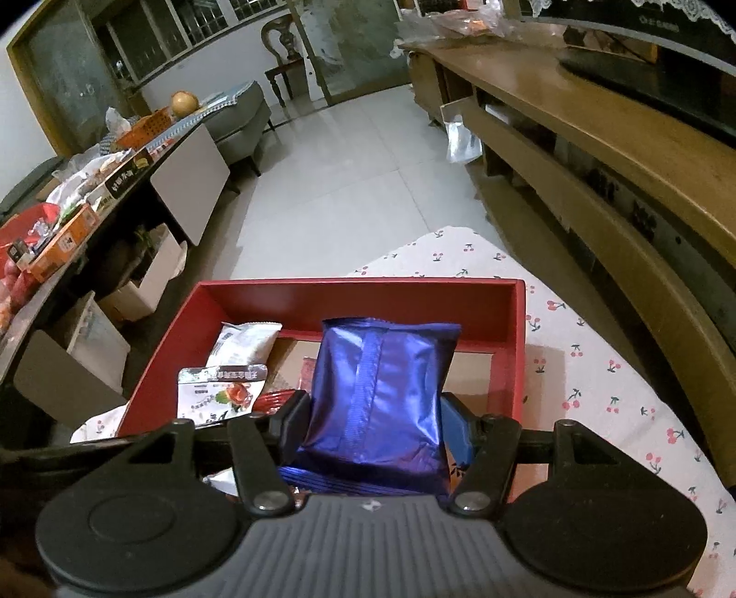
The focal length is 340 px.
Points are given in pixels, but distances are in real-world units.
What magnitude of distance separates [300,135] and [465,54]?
1429mm

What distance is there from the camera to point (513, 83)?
0.340 m

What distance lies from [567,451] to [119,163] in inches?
47.42

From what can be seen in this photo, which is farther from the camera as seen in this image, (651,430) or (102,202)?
(102,202)

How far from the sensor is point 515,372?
163 mm

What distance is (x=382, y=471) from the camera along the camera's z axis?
11.9 centimetres

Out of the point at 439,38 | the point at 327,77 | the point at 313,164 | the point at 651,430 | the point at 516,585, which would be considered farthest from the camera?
the point at 327,77

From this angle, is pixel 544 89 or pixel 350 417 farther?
pixel 544 89

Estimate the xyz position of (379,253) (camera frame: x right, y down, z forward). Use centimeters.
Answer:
(2.2, -16.4, 82.2)

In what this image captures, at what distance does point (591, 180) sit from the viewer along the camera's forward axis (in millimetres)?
298

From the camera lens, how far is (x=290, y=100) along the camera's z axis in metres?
2.658

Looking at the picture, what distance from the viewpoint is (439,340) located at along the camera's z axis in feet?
0.463

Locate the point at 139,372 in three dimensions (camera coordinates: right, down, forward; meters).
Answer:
(-0.495, 0.111, 0.611)

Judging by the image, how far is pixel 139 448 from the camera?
6.6 cm

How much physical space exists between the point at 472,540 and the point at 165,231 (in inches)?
38.66

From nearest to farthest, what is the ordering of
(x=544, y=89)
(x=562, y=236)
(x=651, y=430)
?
(x=651, y=430) → (x=544, y=89) → (x=562, y=236)

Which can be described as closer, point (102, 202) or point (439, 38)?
point (102, 202)

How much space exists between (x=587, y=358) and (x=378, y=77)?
2.493m

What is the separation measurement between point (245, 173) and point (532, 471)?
5.755ft

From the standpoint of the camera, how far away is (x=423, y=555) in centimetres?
4.3

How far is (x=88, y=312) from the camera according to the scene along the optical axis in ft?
1.716

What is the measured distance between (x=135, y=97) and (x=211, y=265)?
318.8 cm

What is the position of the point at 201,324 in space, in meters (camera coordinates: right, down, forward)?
(-0.161, 0.003, 0.300)
